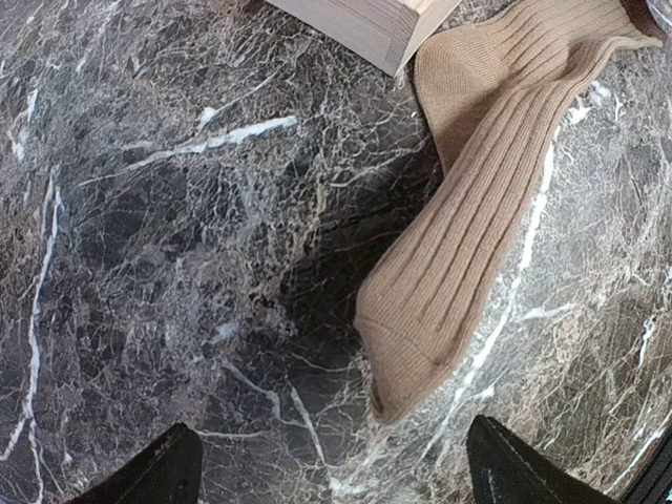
1. Measure the straight-line distance from the surface at (150, 240) to the surface at (152, 340). (Unit: inches) No need to be exact. Return JSON.
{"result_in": 2}
2. Measure the straight-line distance from the surface at (544, 292) to the surface at (95, 452). (Unit: inches) No need to be exact. Return JSON.
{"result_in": 10}
3. Measure the straight-line distance from the surface at (589, 428) to the surface at (580, 108). (Unit: inches) No need to be exact. Return JSON.
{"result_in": 7}
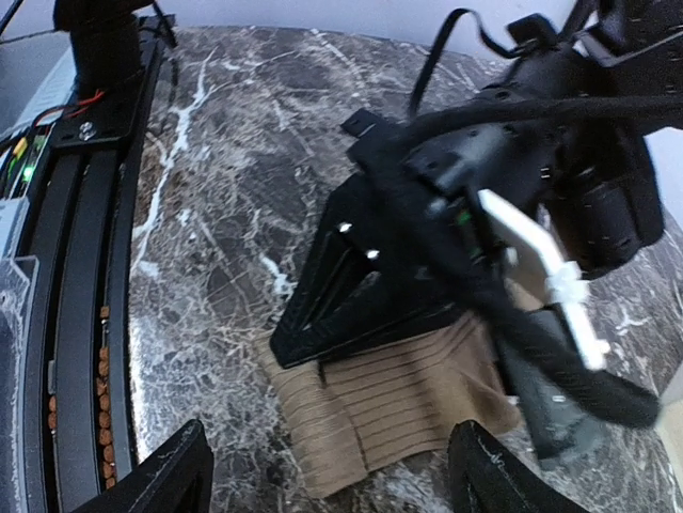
4. Measure the straight-line distance from the surface at (463, 364) to the surface at (329, 80). (Unit: inches) No need to be exact. Return JSON.
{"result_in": 12}
5. Measure the straight-line distance from the surface at (384, 137) to the surface at (322, 429). (Unit: inches) No need to be exact. Return JSON.
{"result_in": 5}
6. Measure the straight-line distance from the surface at (512, 84) to the surface at (328, 335). (Unit: inches) No need to be exact. Return JSON.
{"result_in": 5}
